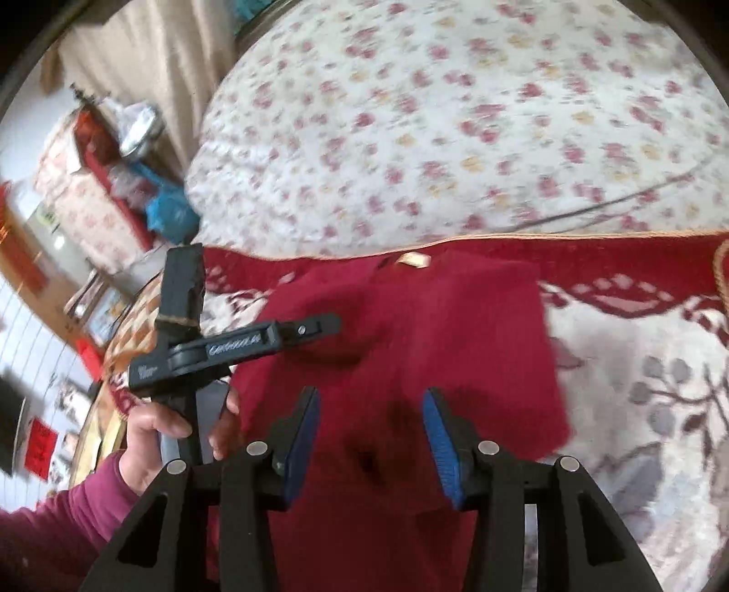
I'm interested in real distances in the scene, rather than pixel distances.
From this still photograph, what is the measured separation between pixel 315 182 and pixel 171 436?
462 millimetres

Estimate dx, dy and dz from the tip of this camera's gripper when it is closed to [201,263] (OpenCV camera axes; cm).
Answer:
(-12.0, -7.9, 4.4)

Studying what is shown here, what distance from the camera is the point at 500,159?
0.925 feet

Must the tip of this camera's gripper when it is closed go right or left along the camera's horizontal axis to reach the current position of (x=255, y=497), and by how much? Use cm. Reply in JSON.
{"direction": "left", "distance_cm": 3.0}

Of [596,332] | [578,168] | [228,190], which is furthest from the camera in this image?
[228,190]

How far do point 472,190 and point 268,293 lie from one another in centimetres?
39.0

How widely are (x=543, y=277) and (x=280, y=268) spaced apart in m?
0.50

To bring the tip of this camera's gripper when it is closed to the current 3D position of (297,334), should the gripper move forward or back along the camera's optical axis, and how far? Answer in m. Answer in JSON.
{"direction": "forward", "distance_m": 0.046}

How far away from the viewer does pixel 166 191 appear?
0.80 metres

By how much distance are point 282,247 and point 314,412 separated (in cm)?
54.5

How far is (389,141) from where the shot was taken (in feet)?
1.15

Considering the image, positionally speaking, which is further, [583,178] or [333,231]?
[333,231]

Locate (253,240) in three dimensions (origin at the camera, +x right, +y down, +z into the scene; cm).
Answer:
(-27.8, -20.3, 62.6)

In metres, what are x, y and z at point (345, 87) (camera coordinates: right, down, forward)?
(-0.036, -0.382, 0.335)

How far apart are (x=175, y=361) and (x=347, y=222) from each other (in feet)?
1.25

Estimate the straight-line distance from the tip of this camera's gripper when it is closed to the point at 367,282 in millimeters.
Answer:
247

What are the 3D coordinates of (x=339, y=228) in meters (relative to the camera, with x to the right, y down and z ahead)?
(-0.048, -0.167, 0.474)

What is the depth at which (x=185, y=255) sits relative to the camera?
16.4cm

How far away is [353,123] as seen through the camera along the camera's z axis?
365mm

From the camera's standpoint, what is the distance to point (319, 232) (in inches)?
19.80

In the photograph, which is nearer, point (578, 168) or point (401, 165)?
point (578, 168)

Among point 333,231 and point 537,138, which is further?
point 333,231

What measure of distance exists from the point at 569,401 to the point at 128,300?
6.057 feet

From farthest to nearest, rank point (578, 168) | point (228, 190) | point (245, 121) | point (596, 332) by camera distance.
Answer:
point (228, 190) → point (245, 121) → point (578, 168) → point (596, 332)

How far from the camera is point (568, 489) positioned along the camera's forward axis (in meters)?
0.05

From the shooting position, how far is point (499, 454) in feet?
0.23

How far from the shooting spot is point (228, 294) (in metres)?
0.60
